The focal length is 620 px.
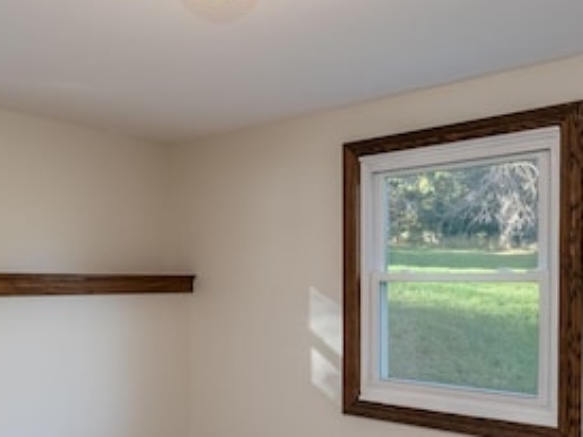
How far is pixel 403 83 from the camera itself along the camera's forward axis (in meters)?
3.19

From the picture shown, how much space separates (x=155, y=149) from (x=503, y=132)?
2.09 meters

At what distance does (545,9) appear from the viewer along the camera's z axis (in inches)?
96.6

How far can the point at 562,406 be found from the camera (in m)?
2.80

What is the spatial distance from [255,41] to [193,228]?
5.79ft

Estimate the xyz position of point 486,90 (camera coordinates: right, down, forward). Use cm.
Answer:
(85, -56, 314)

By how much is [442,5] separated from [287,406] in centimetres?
223

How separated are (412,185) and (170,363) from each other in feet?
5.96

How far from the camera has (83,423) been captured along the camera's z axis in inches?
129

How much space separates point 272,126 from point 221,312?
1.18 metres

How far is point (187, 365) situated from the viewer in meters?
4.00

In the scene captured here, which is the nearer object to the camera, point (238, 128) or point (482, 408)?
point (482, 408)

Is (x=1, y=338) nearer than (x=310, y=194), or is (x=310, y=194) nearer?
(x=1, y=338)

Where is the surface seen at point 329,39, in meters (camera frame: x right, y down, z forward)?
(0.12, -0.67, 2.57)

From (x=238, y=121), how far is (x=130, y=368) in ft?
5.22

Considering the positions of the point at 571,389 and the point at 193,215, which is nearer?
the point at 571,389

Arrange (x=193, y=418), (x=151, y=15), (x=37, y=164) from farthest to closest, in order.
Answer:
(x=193, y=418) → (x=37, y=164) → (x=151, y=15)

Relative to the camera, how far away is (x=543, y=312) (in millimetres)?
2934

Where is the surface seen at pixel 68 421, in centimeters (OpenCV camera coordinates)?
(-123, 112, 319)

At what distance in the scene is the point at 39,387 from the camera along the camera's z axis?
305 cm

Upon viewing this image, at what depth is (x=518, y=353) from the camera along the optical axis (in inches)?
118

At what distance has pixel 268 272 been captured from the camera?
3.72 meters

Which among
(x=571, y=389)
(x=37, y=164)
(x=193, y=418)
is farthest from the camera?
(x=193, y=418)
